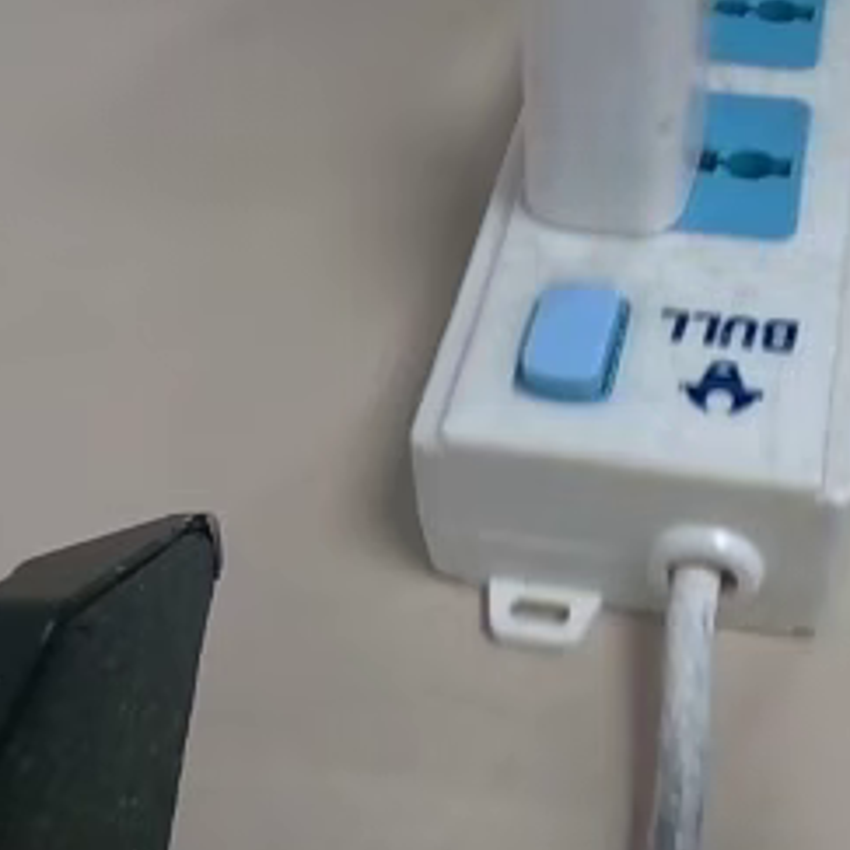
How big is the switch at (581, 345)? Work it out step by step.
Physical span ≈ 1.3 cm
Edges: (521, 333), (621, 353)
Apparent span = √((621 - 521)² + (353 - 333)²) = 102 px
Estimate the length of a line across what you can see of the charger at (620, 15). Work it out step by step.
Physical span ≈ 2.2 cm
Edges: (522, 5), (703, 25)
Apparent span = √((703 - 522)² + (25 - 5)²) = 182 px
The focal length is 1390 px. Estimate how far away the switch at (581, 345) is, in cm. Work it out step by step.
Distance = focal length · physical span / apparent span = 1390 · 1.3 / 102 = 17.7 cm
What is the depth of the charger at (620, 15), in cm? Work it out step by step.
Distance = focal length · physical span / apparent span = 1390 · 2.2 / 182 = 16.8 cm
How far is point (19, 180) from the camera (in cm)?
24.6
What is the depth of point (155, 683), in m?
0.088
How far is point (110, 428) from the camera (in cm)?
21.0
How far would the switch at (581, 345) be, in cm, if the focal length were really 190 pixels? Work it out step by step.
Distance = focal length · physical span / apparent span = 190 · 1.3 / 102 = 2.4 cm
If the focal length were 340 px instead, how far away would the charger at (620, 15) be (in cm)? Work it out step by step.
Distance = focal length · physical span / apparent span = 340 · 2.2 / 182 = 4.1 cm
